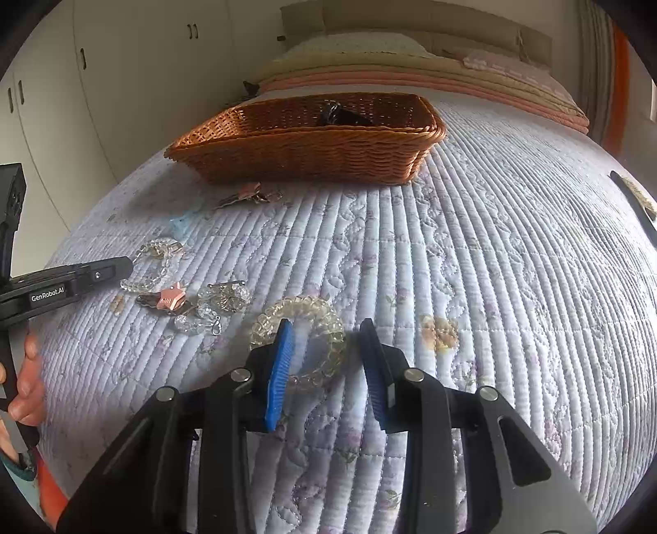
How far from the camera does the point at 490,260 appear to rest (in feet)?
0.483

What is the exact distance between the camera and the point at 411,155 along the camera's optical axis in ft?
0.588

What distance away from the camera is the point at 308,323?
0.430ft

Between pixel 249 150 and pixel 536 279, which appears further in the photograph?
pixel 249 150

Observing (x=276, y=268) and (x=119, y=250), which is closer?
(x=276, y=268)

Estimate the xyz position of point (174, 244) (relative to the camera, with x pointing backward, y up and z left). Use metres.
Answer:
(-0.193, 0.020, 0.134)

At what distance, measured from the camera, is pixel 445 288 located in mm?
136

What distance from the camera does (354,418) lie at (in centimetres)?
9.5

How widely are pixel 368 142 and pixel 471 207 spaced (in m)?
0.103

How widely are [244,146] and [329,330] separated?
0.543ft

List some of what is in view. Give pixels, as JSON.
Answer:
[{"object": "yellowish bead bracelet", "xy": [316, 307]}]

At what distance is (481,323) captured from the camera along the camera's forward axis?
0.386ft

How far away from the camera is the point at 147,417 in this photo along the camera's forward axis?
0.161ft

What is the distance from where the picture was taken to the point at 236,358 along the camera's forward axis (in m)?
0.121

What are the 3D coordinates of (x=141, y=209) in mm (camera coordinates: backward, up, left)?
(-256, 75, 237)

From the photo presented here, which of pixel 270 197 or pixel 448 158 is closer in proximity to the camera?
pixel 270 197

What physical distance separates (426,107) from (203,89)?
170.9 centimetres

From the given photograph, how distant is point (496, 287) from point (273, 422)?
0.469 feet
